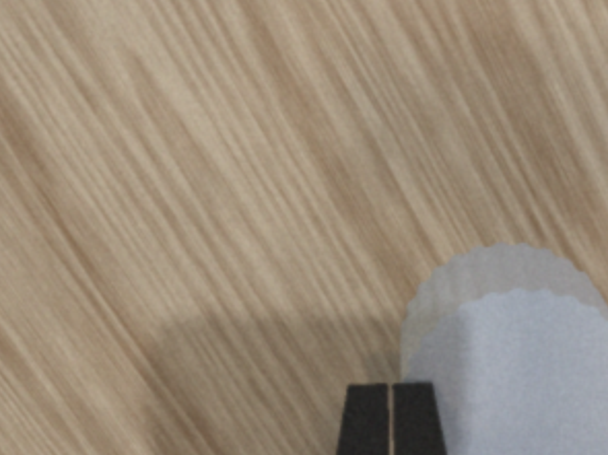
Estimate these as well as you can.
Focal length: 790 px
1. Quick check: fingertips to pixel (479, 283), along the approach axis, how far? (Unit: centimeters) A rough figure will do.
Pixel (479, 283) is 1 centimeter ahead.
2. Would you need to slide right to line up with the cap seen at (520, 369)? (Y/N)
Y.
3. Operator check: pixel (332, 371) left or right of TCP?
I'd say left.
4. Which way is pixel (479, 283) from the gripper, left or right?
I'd say right.
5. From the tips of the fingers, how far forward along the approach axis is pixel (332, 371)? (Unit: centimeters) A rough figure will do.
3 centimeters or so.
